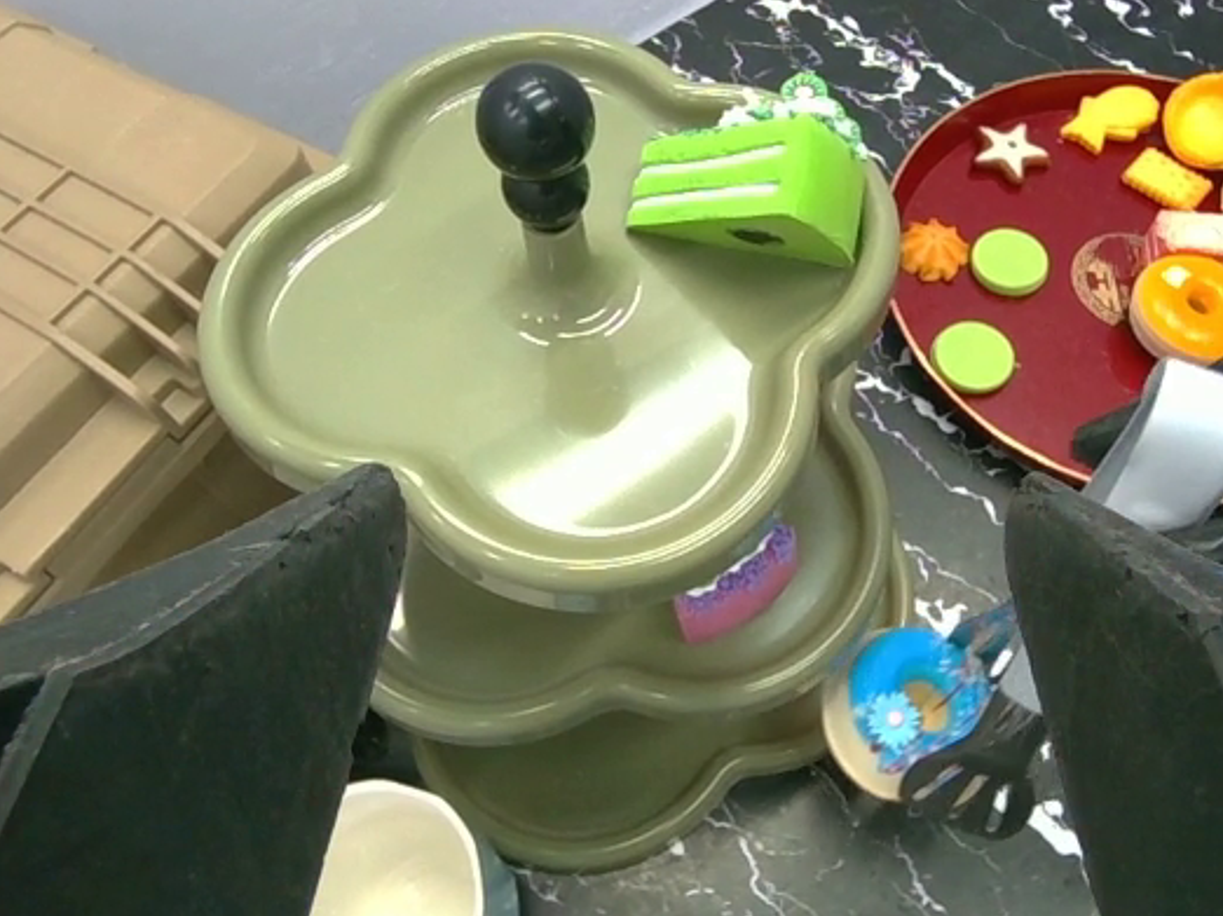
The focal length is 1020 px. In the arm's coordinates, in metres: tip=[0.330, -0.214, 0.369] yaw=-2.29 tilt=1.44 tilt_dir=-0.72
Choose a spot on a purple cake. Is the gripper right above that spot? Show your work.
Purple cake: at (753, 591)
Where the gripper would land: (711, 832)
Error right in the picture: about 0.015 m
Error up in the picture: about 0.056 m
Picture right, in the arm's axes = (cos(yaw), sin(yaw)) = (cos(-2.29), sin(-2.29)) = (-0.659, -0.752)
Picture up, in the arm's axes = (-sin(yaw), cos(yaw)) = (0.752, -0.659)
Move = error right * picture right + error up * picture up = 0.015 * (-0.659, -0.752) + 0.056 * (0.752, -0.659) = (0.032, -0.048) m
Target = tip + move = (0.330, -0.214) + (0.032, -0.048) = (0.362, -0.262) m
Length of the move = sqrt(0.032^2 + (-0.048)^2) = 0.058 m
Lined up (within 0.02 m)? 0.058 >= 0.02, so no
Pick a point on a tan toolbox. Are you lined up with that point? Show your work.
Tan toolbox: at (1, 193)
Where the gripper would land: (711, 832)
Error right in the picture: about -0.258 m
Error up in the picture: about 0.184 m
Picture right, in the arm's axes = (cos(yaw), sin(yaw)) = (cos(-2.29), sin(-2.29)) = (-0.659, -0.752)
Picture up, in the arm's axes = (-sin(yaw), cos(yaw)) = (0.752, -0.659)
Move = error right * picture right + error up * picture up = -0.258 * (-0.659, -0.752) + 0.184 * (0.752, -0.659) = (0.308, 0.073) m
Target = tip + move = (0.330, -0.214) + (0.308, 0.073) = (0.638, -0.141) m
Length of the move = sqrt(0.308^2 + 0.073^2) = 0.317 m
Lined up (within 0.02 m)? 0.317 >= 0.02, so no
